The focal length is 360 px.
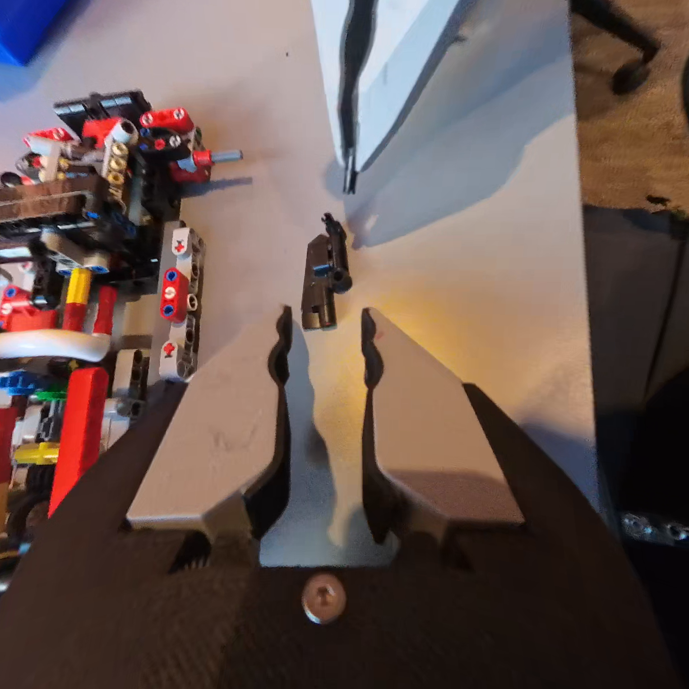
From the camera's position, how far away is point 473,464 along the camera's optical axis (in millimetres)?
74

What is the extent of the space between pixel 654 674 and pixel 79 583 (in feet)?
0.261

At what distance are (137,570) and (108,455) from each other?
0.027 metres

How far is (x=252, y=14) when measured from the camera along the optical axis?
0.723 feet

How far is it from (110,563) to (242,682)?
2.9 centimetres

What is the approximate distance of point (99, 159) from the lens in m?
0.162

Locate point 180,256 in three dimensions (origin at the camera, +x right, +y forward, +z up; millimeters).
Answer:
(-75, 163, 40)

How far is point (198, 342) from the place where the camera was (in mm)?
166

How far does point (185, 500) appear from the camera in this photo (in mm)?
65

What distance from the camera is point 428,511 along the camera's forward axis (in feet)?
0.215

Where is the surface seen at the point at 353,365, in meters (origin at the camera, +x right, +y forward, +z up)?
(0.004, 0.155, -0.009)

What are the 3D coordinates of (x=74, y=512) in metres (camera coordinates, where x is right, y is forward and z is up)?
(-0.048, 0.062, -0.030)

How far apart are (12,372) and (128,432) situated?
0.082 m

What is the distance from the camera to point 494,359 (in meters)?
0.148

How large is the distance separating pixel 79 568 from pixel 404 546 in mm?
51

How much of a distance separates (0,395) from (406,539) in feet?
0.693

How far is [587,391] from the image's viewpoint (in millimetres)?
141

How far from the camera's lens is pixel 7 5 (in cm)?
20.6
